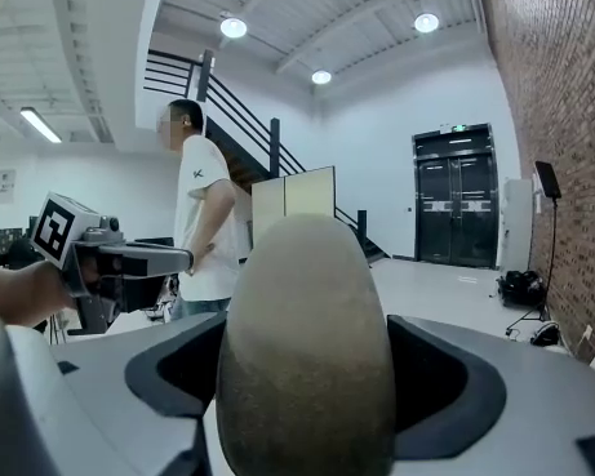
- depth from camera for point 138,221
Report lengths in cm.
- Roughly 311.9 cm from the viewpoint.
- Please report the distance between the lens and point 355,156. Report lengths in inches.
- That's 202.7 in.
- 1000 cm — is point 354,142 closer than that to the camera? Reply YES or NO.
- YES.
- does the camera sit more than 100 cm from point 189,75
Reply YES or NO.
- YES.
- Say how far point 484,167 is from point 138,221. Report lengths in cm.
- About 704.7 cm apart.
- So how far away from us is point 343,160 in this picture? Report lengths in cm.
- That's 542.3 cm.
